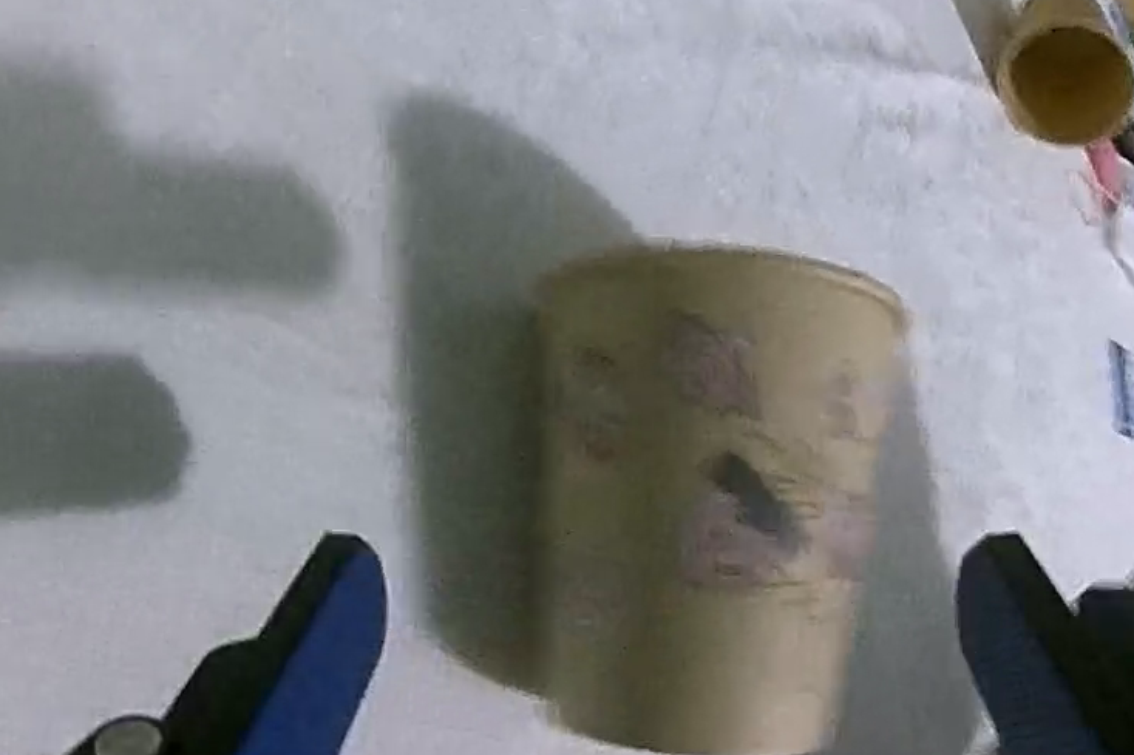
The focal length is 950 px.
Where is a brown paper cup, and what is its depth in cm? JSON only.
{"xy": [717, 385], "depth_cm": 15.4}
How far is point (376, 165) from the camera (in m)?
0.181
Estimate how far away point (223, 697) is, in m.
0.080
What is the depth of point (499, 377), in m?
0.192
